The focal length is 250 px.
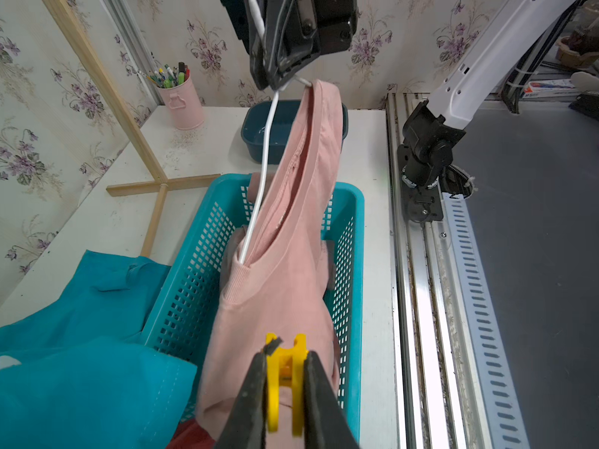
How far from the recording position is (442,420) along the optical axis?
1.105 feet

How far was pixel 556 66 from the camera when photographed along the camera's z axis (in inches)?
28.49

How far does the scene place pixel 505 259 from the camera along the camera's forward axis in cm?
44.6

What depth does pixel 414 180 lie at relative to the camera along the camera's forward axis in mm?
513

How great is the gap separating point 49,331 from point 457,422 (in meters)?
0.58

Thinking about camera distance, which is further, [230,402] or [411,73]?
[411,73]

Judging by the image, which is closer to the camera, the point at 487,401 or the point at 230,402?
the point at 230,402

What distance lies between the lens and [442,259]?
452 millimetres

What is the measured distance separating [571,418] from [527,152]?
476 millimetres

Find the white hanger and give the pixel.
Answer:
(264,155)

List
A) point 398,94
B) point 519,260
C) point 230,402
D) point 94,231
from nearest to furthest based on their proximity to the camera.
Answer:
point 230,402 < point 519,260 < point 94,231 < point 398,94

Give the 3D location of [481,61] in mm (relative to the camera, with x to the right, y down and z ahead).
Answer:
(245, -207, 351)

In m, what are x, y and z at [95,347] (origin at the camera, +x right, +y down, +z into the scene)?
(-0.114, 0.064, 0.136)

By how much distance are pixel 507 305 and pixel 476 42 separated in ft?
1.20

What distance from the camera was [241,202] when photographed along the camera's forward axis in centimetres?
46.6

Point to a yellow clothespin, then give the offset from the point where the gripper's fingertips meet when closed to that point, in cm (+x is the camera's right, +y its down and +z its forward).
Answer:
(272, 388), offset (-0.5, 0.6, -0.4)

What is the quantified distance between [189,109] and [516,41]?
66.9 cm

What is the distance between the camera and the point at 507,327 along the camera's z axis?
39.0 centimetres

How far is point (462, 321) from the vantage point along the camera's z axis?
1.302 feet
